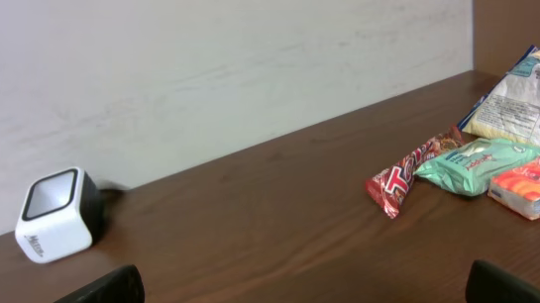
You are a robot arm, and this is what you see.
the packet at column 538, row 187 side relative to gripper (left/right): right
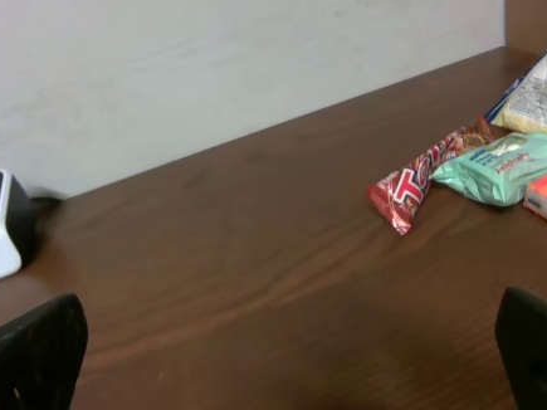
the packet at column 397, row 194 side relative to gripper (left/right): right
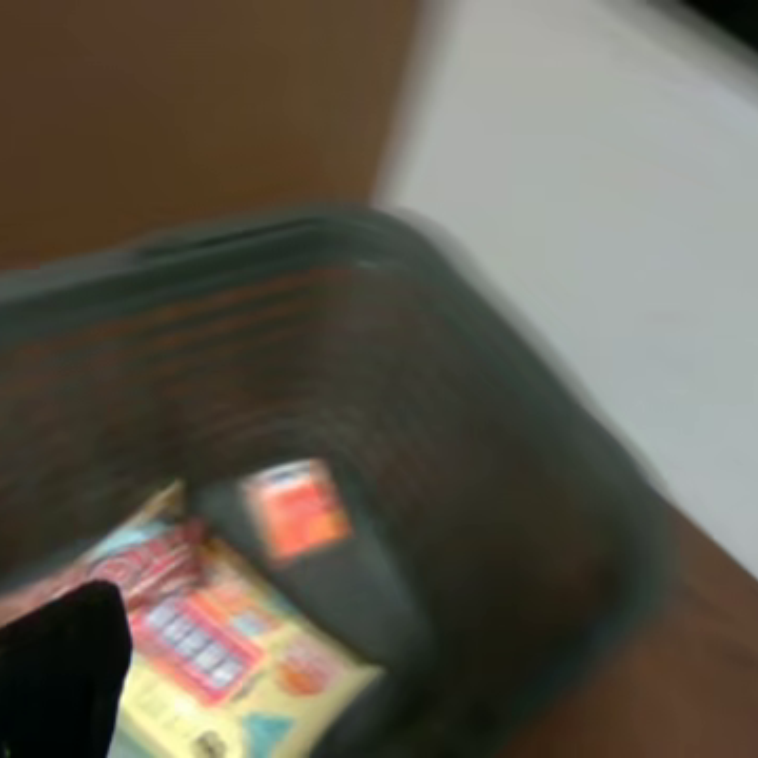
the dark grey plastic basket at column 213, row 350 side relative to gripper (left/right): left
